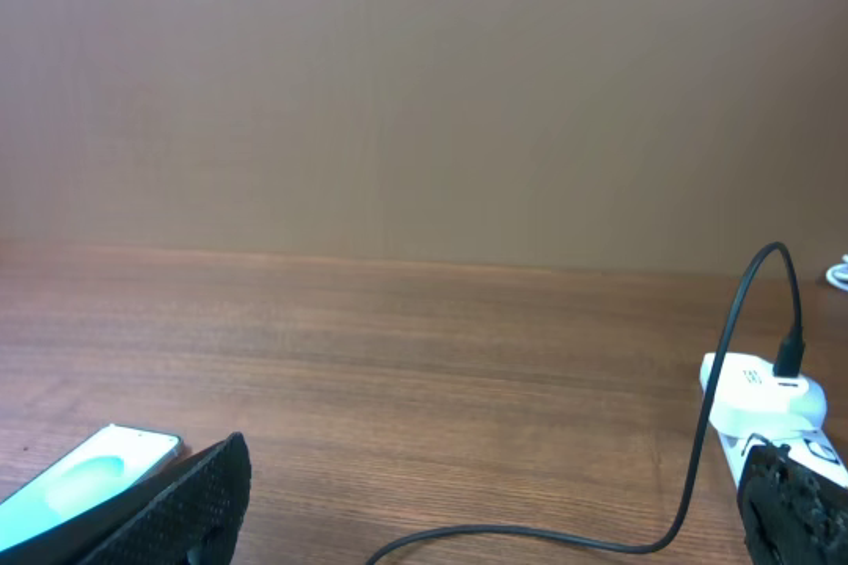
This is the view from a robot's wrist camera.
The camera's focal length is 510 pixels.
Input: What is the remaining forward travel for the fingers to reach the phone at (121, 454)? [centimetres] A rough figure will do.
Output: 19 centimetres ahead.
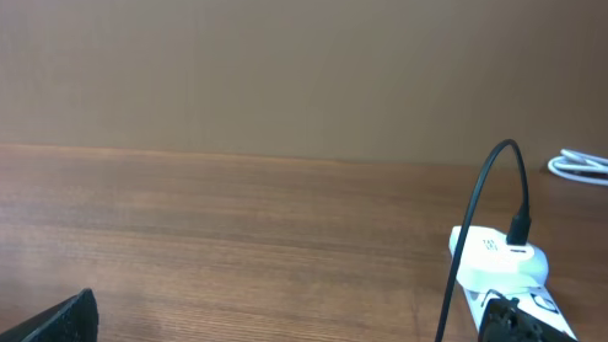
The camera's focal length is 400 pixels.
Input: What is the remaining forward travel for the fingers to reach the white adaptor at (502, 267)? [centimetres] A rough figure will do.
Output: 19 centimetres ahead.
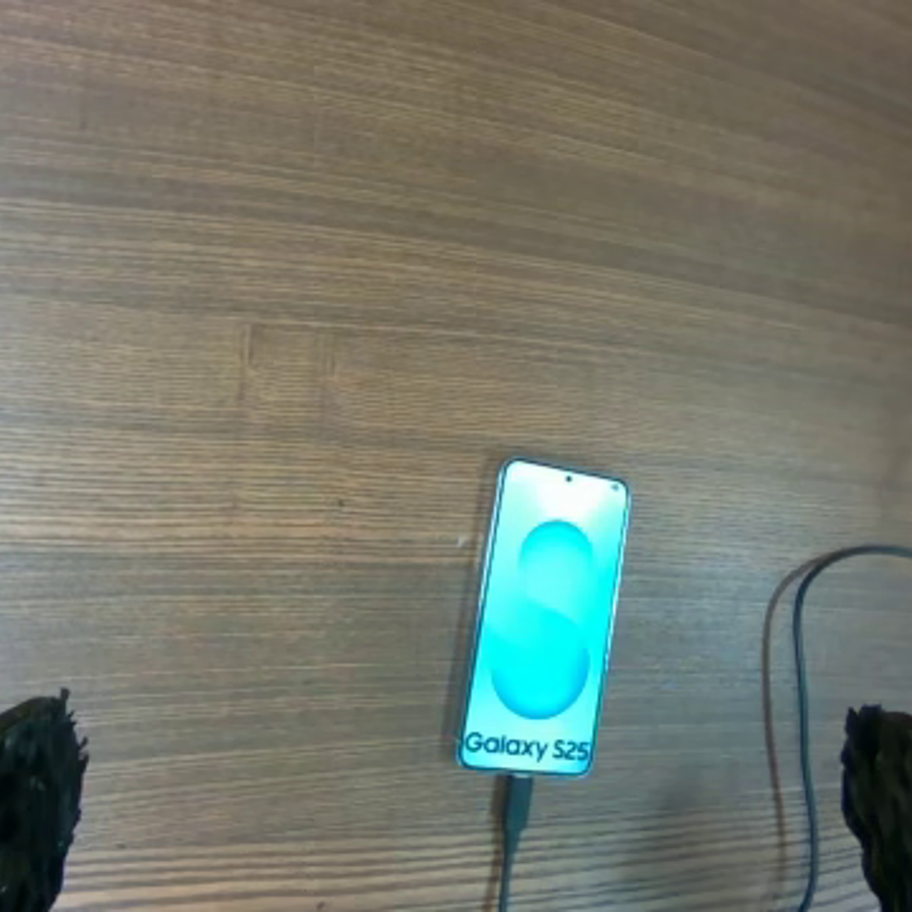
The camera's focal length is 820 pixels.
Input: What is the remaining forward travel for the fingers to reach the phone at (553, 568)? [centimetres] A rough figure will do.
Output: 26 centimetres ahead.
